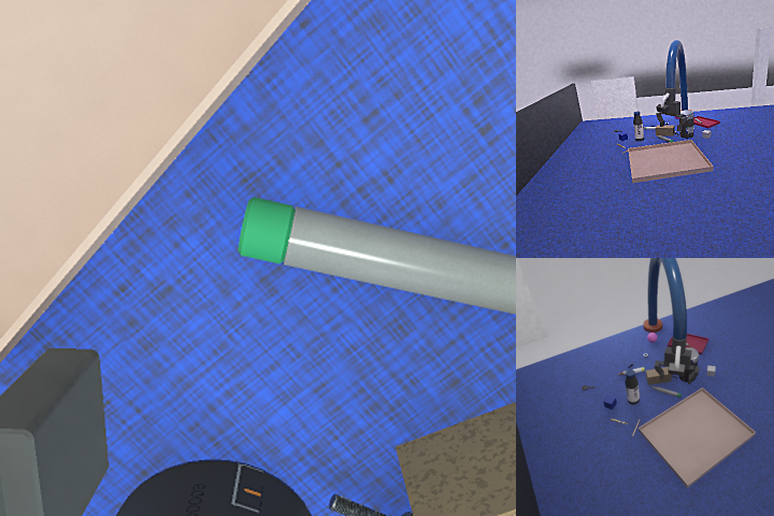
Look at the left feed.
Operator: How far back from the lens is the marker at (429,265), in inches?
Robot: ~5.8in
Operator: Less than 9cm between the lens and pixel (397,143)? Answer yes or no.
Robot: no
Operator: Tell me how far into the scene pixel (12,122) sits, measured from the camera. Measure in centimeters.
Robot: ~15.9cm
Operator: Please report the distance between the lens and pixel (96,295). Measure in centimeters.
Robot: ~17.4cm
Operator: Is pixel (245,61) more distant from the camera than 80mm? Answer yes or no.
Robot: yes
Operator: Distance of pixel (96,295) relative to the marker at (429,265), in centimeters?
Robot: ~9.4cm
